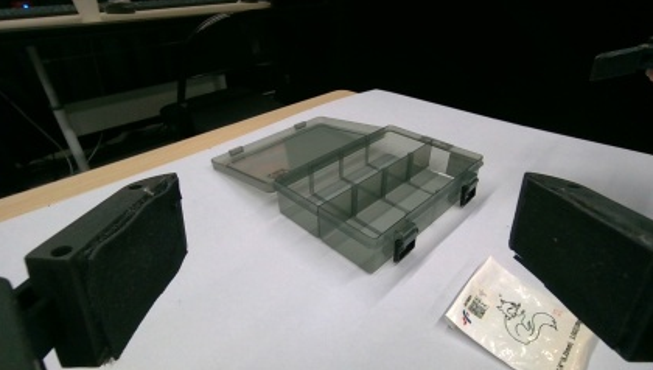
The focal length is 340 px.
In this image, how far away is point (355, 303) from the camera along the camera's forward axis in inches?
10.34

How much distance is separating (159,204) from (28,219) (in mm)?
391

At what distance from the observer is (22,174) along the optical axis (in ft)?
5.249

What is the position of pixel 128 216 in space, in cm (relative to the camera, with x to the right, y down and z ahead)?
(-4.0, 0.6, 6.7)

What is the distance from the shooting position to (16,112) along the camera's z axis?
1527mm

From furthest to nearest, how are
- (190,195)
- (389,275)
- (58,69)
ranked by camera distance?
(58,69), (190,195), (389,275)

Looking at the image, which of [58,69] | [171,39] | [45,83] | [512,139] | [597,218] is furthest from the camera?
[171,39]

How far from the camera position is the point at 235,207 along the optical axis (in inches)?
14.63

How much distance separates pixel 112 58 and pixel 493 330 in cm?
181.9

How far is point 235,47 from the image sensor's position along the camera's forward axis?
1320 mm

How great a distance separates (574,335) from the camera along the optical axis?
22.9 centimetres

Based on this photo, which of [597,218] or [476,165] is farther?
[476,165]

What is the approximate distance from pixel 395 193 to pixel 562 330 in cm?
20.0

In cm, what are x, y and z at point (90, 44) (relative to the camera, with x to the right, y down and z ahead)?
(-102.7, -61.4, 145.9)

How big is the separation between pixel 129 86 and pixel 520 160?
1724mm

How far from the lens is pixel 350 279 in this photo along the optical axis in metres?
0.284

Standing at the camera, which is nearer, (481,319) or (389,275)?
(481,319)

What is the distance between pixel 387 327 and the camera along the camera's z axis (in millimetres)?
245

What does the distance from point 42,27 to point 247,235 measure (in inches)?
37.55

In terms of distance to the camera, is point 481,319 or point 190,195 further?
point 190,195

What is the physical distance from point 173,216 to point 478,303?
0.795ft

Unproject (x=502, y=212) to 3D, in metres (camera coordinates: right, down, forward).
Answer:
(0.189, 0.029, 0.360)

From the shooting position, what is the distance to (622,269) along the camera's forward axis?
0.063 m
